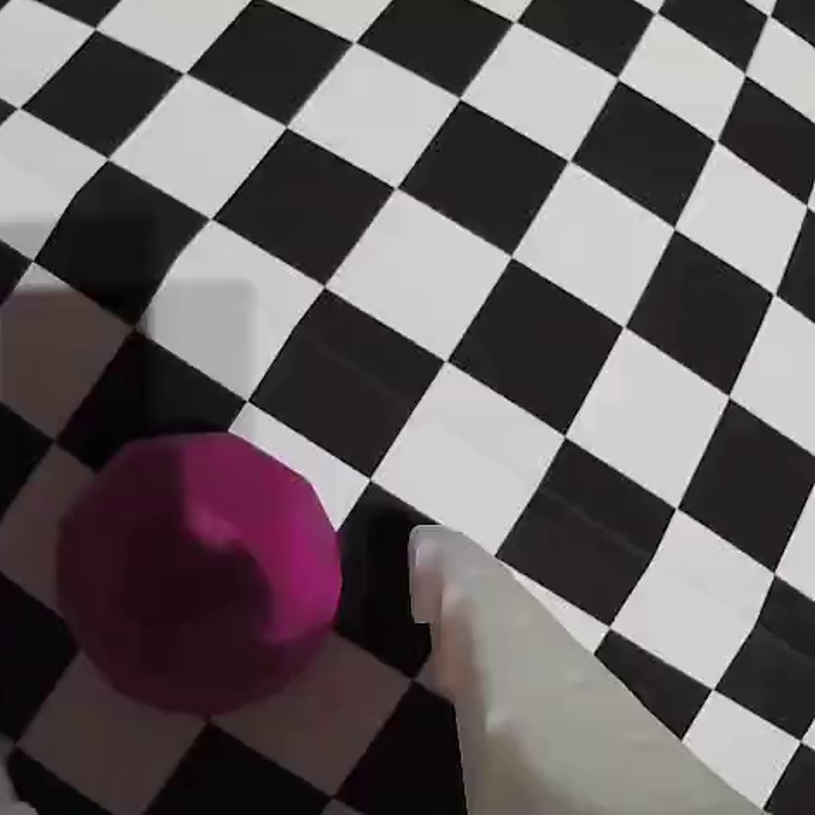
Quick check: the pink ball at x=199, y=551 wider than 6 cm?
No
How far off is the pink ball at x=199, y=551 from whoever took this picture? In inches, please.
That's 3.8 in.
